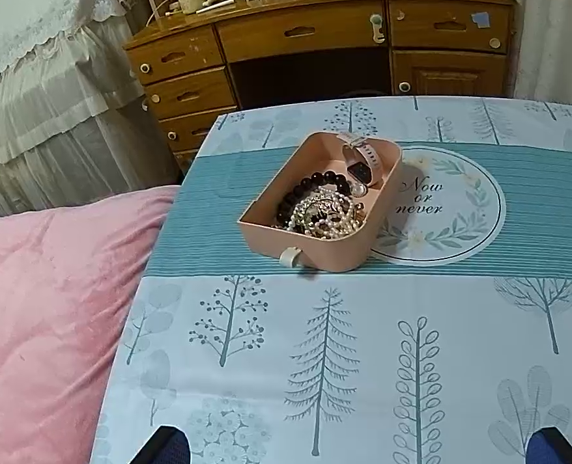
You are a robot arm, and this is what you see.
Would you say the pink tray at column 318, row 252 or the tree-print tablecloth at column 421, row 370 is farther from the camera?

The pink tray.

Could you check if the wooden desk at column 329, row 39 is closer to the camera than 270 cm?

Yes.

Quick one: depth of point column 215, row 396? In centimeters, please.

34.6 cm.

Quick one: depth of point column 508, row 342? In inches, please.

12.0 in.

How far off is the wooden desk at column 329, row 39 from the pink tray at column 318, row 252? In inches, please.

35.4 in.

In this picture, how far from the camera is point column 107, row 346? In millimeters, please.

606 mm.

